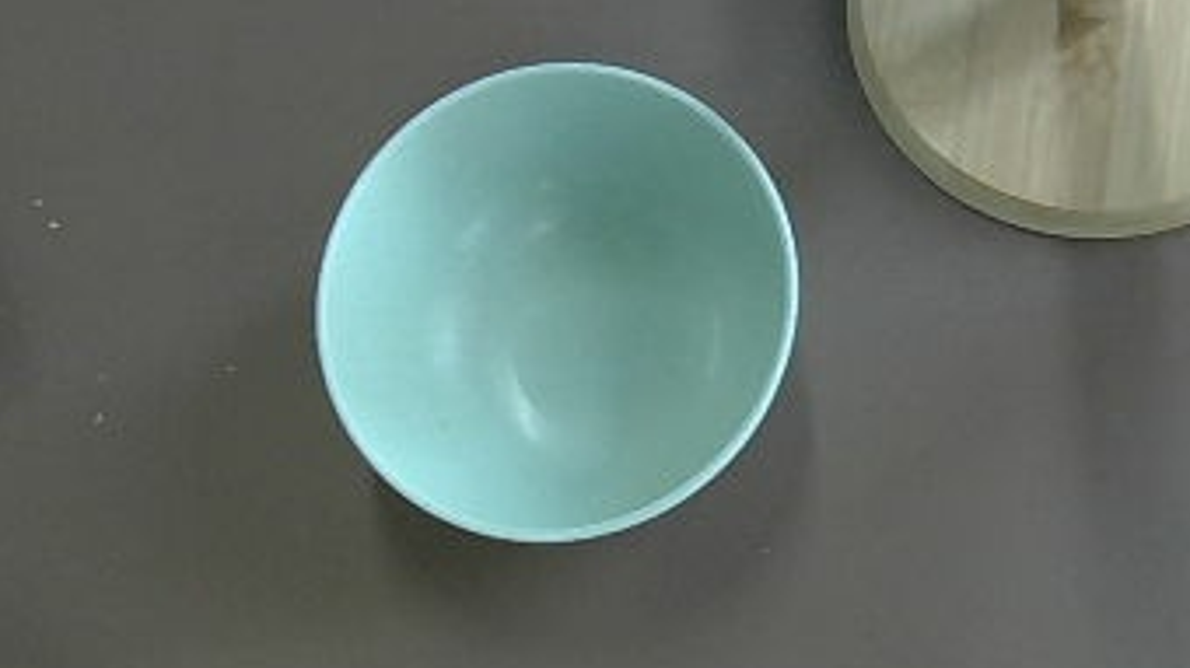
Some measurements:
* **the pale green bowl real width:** 13.3 centimetres.
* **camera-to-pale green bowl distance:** 48.5 centimetres.
